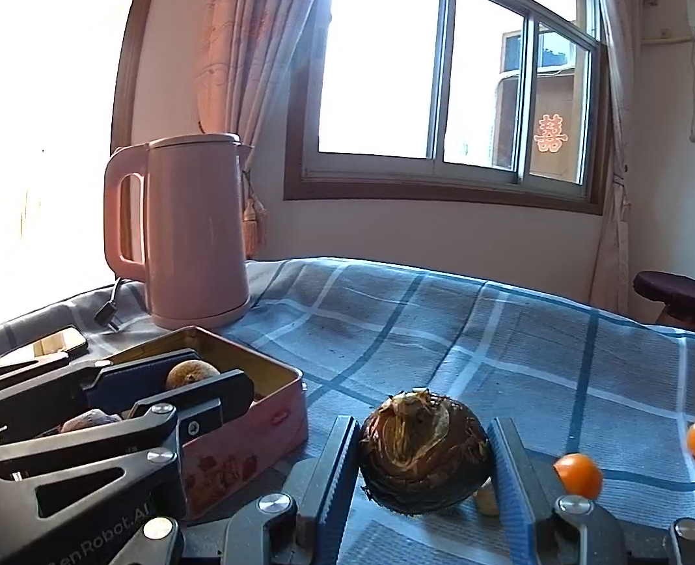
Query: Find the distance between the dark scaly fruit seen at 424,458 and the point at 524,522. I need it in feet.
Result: 0.1 feet
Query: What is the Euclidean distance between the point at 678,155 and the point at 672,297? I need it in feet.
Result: 3.2 feet
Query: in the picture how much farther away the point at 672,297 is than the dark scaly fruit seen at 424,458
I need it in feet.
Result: 4.3 feet
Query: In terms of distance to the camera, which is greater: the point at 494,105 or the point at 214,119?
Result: the point at 494,105
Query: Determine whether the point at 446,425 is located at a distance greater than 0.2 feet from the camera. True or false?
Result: true
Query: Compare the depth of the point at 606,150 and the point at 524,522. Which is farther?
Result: the point at 606,150
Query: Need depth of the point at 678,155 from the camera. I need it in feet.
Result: 5.5 feet
